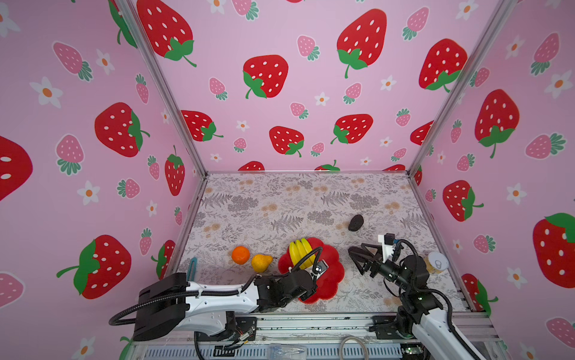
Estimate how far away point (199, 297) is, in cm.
46.1
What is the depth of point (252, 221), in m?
1.042
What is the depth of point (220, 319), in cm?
61.7
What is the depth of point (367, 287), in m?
0.845
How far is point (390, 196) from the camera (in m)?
1.143
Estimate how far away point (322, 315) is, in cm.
79.3
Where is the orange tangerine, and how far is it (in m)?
(240, 255), 0.871 m
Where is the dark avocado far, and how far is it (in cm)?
(356, 222), 99.5 cm
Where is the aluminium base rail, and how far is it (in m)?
(256, 336), 0.745 m
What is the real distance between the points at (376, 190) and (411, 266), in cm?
59.9
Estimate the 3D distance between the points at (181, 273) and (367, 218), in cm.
83.3
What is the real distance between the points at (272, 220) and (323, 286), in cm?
37.6
